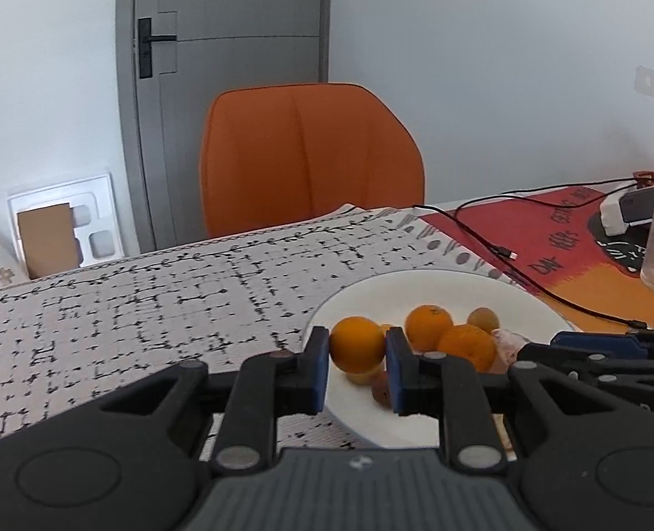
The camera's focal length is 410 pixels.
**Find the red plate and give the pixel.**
not in frame

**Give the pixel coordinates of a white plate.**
(475, 285)

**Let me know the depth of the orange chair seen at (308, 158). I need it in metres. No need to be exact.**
about 0.81 m

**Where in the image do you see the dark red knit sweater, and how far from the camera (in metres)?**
not in frame

